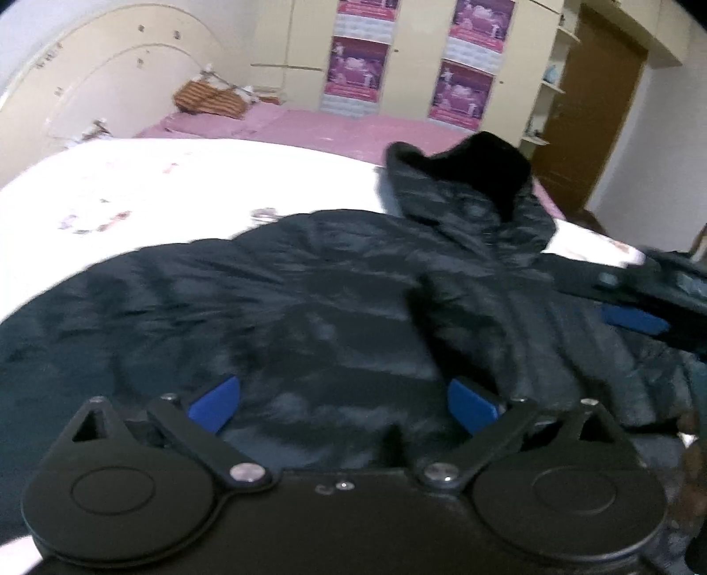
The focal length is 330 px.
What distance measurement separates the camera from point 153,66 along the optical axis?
958 millimetres

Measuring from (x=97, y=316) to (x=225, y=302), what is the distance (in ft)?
0.341

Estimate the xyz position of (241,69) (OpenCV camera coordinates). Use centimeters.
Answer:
(-69.1, -152.9, 173.3)

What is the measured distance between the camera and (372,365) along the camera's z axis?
0.215m

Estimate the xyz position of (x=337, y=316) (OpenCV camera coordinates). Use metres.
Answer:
(-0.006, 0.013, 0.241)

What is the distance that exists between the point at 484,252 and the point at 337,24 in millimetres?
2160

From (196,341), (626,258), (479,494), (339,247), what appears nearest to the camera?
(479,494)

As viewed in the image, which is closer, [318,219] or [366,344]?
[366,344]

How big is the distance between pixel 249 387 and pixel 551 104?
10.281 feet

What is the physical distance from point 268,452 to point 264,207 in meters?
0.298

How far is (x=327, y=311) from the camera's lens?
244mm

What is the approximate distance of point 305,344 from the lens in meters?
0.212

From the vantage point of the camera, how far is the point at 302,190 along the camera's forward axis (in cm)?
41.6

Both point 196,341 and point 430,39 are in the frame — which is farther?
point 430,39

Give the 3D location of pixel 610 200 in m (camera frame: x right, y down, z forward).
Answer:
(2.631, -0.979, 2.391)

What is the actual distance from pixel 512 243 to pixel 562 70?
2817 mm

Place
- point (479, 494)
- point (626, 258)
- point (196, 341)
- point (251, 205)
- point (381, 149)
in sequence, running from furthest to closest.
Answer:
point (381, 149) > point (626, 258) > point (251, 205) > point (196, 341) > point (479, 494)

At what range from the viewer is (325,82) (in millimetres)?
1928

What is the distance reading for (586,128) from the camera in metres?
2.106

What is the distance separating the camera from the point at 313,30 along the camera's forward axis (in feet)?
5.414

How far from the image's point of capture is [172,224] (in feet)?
1.089

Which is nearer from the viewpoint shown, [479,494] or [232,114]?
[479,494]

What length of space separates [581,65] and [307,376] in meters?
3.235
